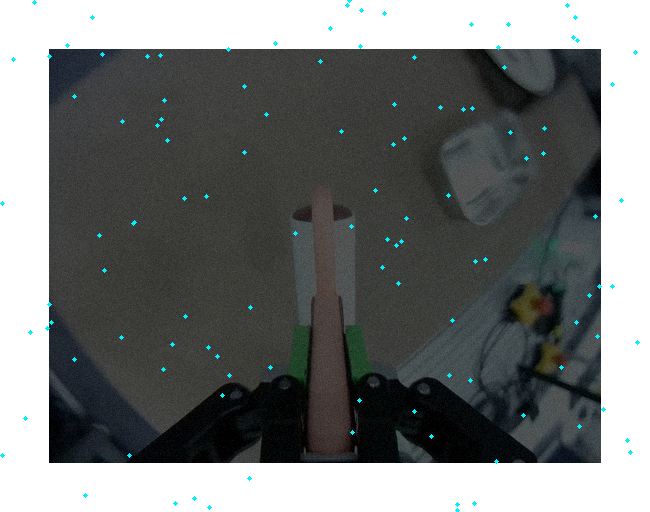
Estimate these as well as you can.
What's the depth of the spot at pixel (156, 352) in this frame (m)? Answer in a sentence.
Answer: It's roughly 0.344 metres from the lens.
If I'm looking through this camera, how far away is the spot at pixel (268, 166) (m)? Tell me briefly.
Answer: 0.363 metres or so.
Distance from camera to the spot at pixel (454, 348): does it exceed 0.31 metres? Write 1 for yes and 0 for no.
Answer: 1
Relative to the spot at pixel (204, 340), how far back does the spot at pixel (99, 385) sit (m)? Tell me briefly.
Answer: Roughly 0.618 metres farther from the camera.
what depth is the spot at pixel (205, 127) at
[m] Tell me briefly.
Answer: Depth: 0.337 metres.
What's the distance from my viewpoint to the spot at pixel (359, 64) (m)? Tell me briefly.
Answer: Approximately 0.381 metres.
